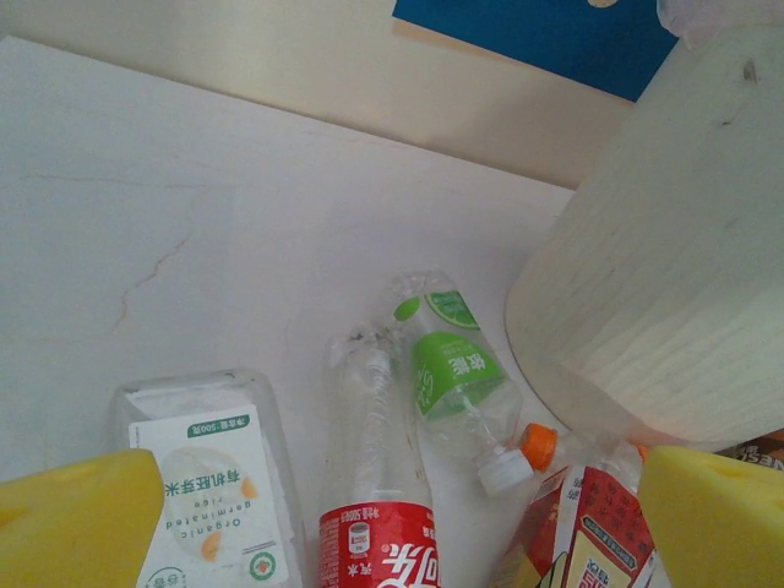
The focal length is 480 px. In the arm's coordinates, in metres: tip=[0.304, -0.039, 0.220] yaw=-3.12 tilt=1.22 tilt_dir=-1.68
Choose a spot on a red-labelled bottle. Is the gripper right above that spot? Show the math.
Red-labelled bottle: at (374, 539)
Spot straight below the gripper: below the picture
Offset right in the picture ≈ 0.042 m
Offset up in the picture ≈ 0.032 m
Picture right, in the arm's axes = (cos(yaw), sin(yaw)) = (cos(-3.12), sin(-3.12)) = (-1.000, -0.022)
Picture up, in the arm's axes = (-sin(yaw), cos(yaw)) = (0.022, -1.000)
Move = offset right * picture right + offset up * picture up = 0.042 * (-1.000, -0.022) + 0.032 * (0.022, -1.000) = (-0.041, -0.033) m
Target = tip + move = (0.304, -0.039) + (-0.041, -0.033) = (0.263, -0.072) m
Length of the move = sqrt((-0.041)^2 + (-0.033)^2) = 0.053 m
Lined up (within 0.02 m)? 0.053 >= 0.02, so no
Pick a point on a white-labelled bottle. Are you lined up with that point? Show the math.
White-labelled bottle: at (210, 491)
Spot straight below the gripper: below the picture
Offset right in the picture ≈ -0.038 m
Offset up in the picture ≈ 0.046 m
Picture right, in the arm's axes = (cos(yaw), sin(yaw)) = (cos(-3.12), sin(-3.12)) = (-1.000, -0.022)
Picture up, in the arm's axes = (-sin(yaw), cos(yaw)) = (0.022, -1.000)
Move = offset right * picture right + offset up * picture up = -0.038 * (-1.000, -0.022) + 0.046 * (0.022, -1.000) = (0.039, -0.045) m
Target = tip + move = (0.304, -0.039) + (0.039, -0.045) = (0.343, -0.084) m
Length of the move = sqrt(0.039^2 + (-0.045)^2) = 0.060 m
Lined up (within 0.02 m)? 0.060 >= 0.02, so no
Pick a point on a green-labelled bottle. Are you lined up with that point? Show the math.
Green-labelled bottle: at (453, 369)
Spot straight below the gripper: below the picture
Offset right in the picture ≈ 0.091 m
Offset up in the picture ≈ 0.138 m
Picture right, in the arm's axes = (cos(yaw), sin(yaw)) = (cos(-3.12), sin(-3.12)) = (-1.000, -0.022)
Picture up, in the arm's axes = (-sin(yaw), cos(yaw)) = (0.022, -1.000)
Move = offset right * picture right + offset up * picture up = 0.091 * (-1.000, -0.022) + 0.138 * (0.022, -1.000) = (-0.088, -0.140) m
Target = tip + move = (0.304, -0.039) + (-0.088, -0.140) = (0.216, -0.179) m
Length of the move = sqrt((-0.088)^2 + (-0.140)^2) = 0.165 m
Lined up (within 0.02 m)? 0.165 >= 0.02, so no
